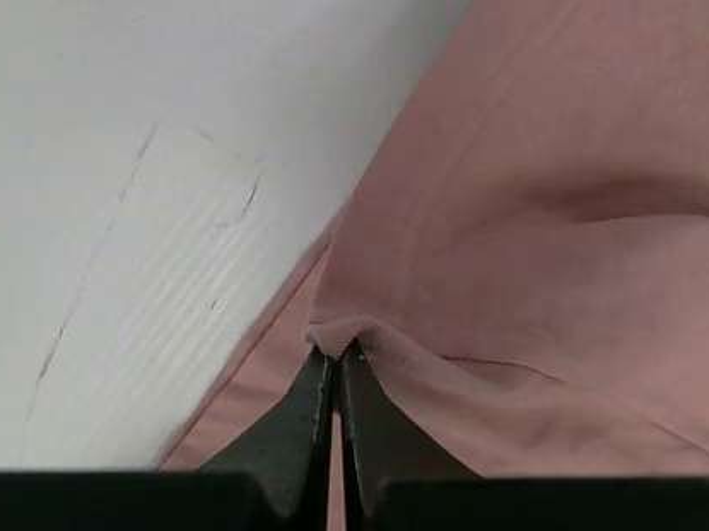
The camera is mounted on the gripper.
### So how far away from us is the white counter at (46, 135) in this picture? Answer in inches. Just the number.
9.2

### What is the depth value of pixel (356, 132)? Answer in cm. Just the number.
22.9

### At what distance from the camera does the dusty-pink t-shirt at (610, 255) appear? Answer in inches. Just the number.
8.6

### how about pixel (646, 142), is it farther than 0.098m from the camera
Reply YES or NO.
YES

